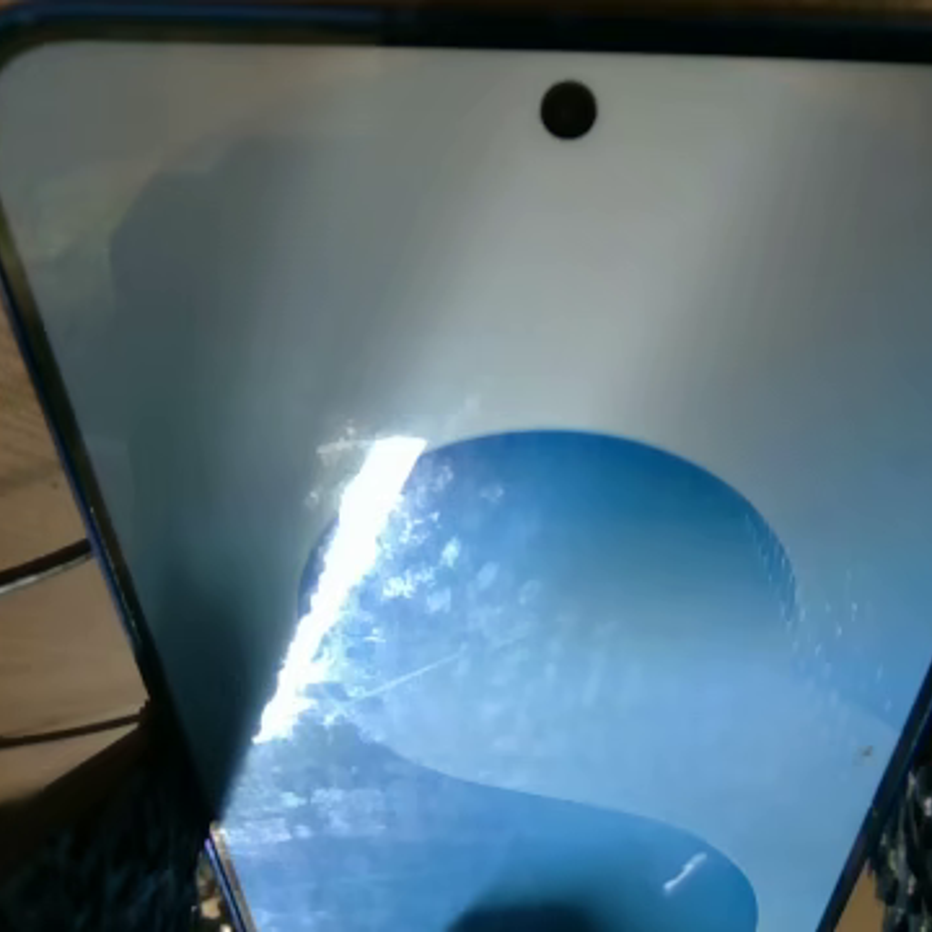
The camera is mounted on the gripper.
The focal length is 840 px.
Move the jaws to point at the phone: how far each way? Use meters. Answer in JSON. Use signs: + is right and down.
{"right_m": 0.002, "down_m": -0.053}
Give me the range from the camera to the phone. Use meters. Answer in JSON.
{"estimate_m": 0.066}
